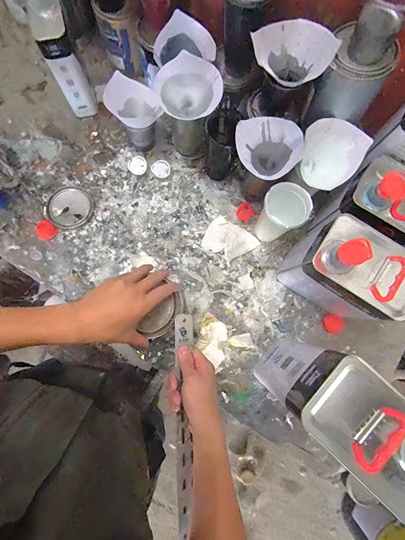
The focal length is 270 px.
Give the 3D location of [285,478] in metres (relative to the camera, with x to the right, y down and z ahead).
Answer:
(0.400, 1.010, 1.297)

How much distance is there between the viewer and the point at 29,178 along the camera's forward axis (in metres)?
0.618

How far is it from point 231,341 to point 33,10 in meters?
0.739

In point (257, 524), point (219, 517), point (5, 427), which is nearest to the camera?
point (5, 427)

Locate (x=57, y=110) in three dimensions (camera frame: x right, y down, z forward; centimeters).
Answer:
(-36.3, -39.9, 66.8)

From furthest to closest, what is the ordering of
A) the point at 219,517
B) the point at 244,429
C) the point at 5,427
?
the point at 244,429 → the point at 219,517 → the point at 5,427

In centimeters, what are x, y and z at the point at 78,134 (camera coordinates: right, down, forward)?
(-30.1, -32.9, 65.1)

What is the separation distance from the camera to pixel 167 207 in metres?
0.610

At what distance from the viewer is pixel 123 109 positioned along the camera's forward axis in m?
0.566

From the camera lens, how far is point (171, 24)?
1.658 feet

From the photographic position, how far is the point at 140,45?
582 mm

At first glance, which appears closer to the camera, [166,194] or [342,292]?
[342,292]

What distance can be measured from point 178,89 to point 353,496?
1.640 m

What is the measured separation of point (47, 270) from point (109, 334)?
32.2 cm

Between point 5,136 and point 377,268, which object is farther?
point 5,136

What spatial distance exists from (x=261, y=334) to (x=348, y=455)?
0.281 m

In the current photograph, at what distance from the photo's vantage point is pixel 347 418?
0.314m

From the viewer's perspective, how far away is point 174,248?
0.591 meters

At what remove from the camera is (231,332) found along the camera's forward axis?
1.864 ft

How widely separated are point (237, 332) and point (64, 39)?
654mm

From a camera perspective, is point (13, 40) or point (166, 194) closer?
point (166, 194)

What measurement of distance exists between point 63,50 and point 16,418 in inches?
24.55

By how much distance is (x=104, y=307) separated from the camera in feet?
1.167
